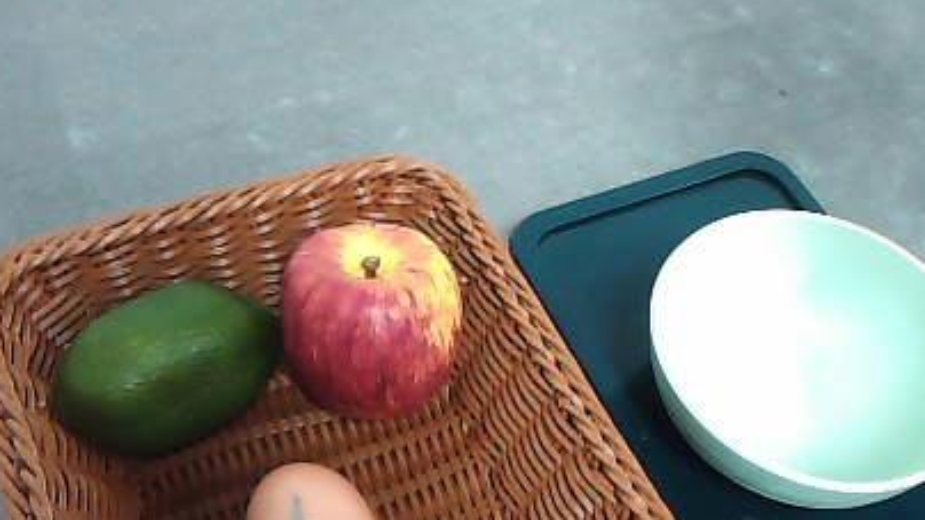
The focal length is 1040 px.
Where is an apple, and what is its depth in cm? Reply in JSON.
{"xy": [369, 292], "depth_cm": 38.1}
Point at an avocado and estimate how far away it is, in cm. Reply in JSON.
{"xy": [165, 367], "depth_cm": 37.7}
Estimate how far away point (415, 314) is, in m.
0.39
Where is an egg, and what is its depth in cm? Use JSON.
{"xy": [333, 509], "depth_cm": 36.4}
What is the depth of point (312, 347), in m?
0.39
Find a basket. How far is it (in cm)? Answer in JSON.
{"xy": [511, 475], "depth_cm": 41.2}
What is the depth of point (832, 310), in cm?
48.0
